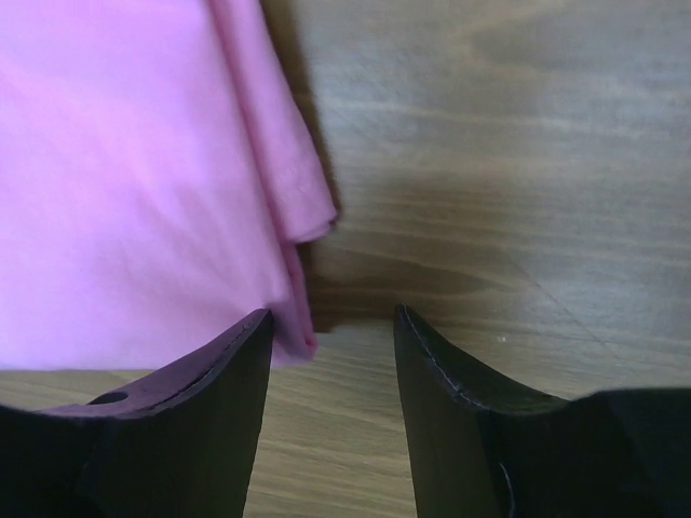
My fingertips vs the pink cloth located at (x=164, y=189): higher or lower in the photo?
lower

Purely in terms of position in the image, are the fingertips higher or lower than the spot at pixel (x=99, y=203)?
lower

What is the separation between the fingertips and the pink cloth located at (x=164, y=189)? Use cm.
7

